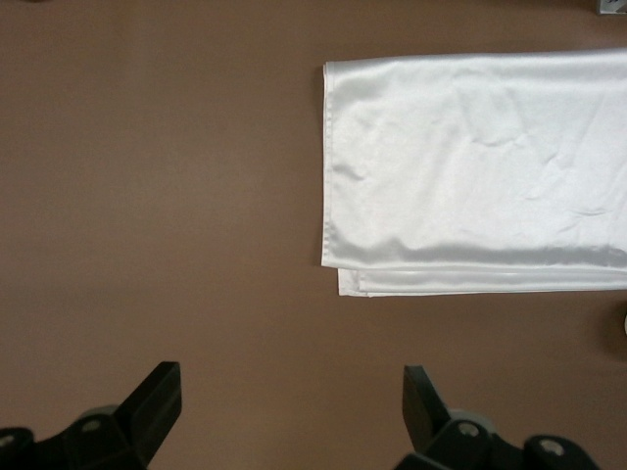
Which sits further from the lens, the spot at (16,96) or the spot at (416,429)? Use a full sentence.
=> Ranking the spot at (416,429) and the spot at (16,96) by depth, the farther comes out as the spot at (16,96).
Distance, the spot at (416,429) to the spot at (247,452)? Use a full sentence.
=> The Euclidean distance from the spot at (416,429) to the spot at (247,452) measures 58.7 centimetres.
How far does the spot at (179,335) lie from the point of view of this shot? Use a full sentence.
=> The z-distance from the camera to the spot at (179,335) is 61.3 centimetres.
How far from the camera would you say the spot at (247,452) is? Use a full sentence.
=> The spot at (247,452) appears at a camera distance of 62.1 centimetres.
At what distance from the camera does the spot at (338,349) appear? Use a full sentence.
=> From the lens, the spot at (338,349) is about 60.4 centimetres away.
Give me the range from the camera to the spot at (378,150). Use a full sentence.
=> In camera coordinates, the spot at (378,150) has a depth of 57.8 centimetres.
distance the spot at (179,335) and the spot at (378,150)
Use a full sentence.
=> The real-world distance between the spot at (179,335) and the spot at (378,150) is approximately 43.1 centimetres.
